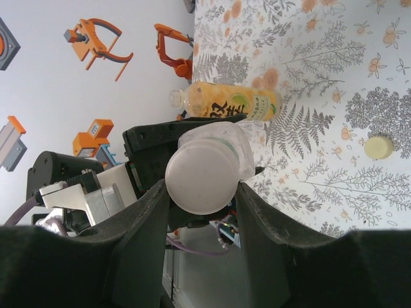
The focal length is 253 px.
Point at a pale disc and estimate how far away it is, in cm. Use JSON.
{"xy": [379, 147], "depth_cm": 32.0}
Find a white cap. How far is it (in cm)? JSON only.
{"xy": [202, 178], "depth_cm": 13.6}
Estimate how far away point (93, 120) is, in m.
0.754
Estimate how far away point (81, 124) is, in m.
0.738
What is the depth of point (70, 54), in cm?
69.6
